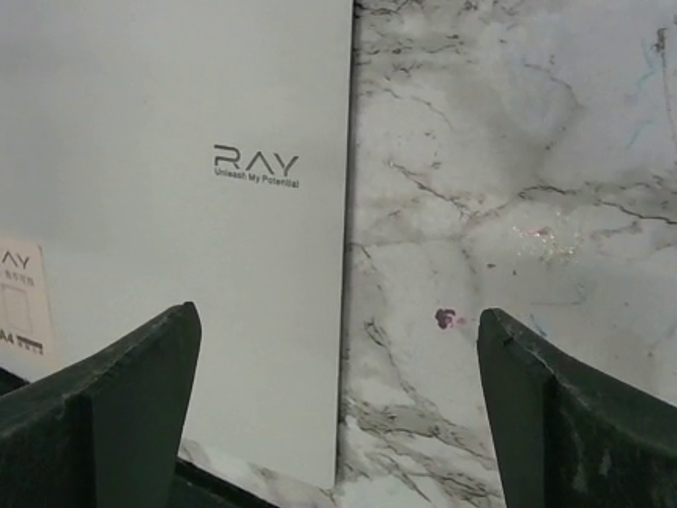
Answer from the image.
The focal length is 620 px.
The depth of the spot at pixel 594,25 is 0.181 m.
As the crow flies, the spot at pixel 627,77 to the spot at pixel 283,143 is 0.128 m.
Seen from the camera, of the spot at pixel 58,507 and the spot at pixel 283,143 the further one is the spot at pixel 283,143.
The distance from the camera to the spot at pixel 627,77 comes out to 0.181 m.
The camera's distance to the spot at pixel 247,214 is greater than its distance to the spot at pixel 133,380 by 0.161 m.
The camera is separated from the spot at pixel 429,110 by 0.216 m.
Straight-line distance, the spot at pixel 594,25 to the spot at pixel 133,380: 0.162 m.
